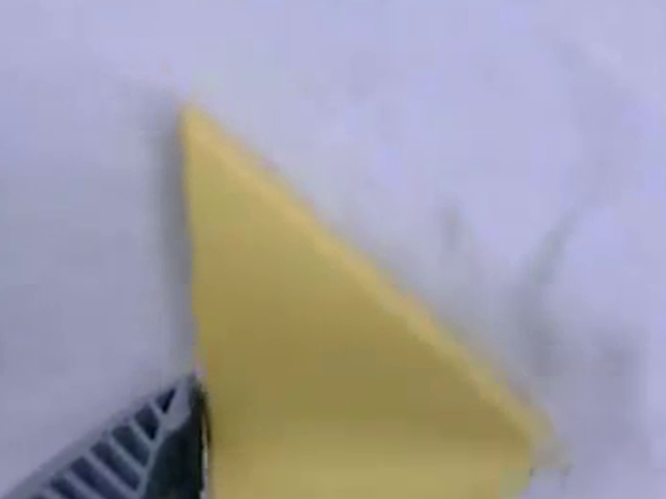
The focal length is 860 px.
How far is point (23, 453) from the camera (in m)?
0.131
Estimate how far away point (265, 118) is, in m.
0.110
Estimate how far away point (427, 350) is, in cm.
11.5
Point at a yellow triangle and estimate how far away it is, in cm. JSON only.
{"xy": [365, 440], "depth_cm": 11.9}
